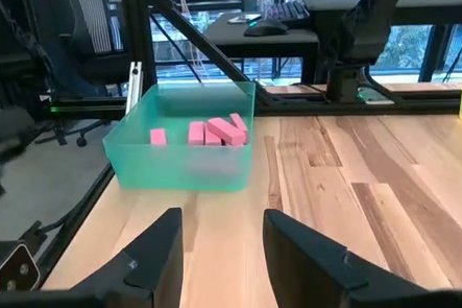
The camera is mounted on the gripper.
**Question:** How much space is there between your fingertips and the teal tray at <177, 165>?
**Answer:** About 0.305 m.

**Question:** Say whether the pink block at <228, 133> is less than 0.59 m from the pincer tips. Write 1 for yes and 0 for no.
**Answer:** 1

